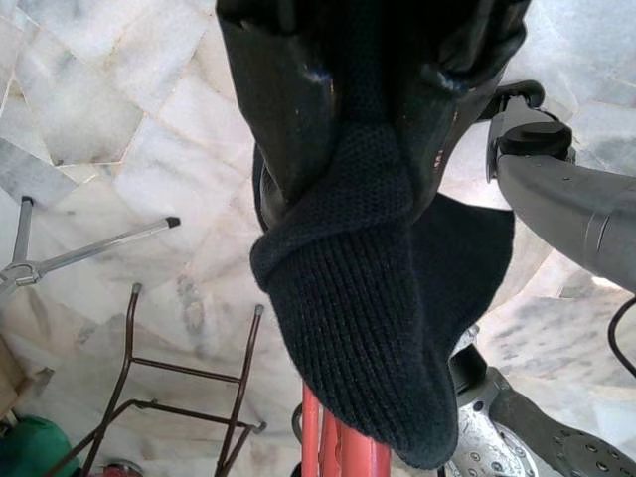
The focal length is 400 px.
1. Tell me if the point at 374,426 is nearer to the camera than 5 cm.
no
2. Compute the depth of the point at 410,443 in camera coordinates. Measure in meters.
Its depth is about 0.063 m.
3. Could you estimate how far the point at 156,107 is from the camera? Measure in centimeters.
Somewhere near 91.8 cm.
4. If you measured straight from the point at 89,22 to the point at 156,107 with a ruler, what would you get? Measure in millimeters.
It comes to 209 mm.
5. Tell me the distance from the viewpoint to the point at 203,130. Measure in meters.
Depth: 0.930 m.
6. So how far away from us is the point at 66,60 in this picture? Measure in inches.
I'd estimate 35.2 in.
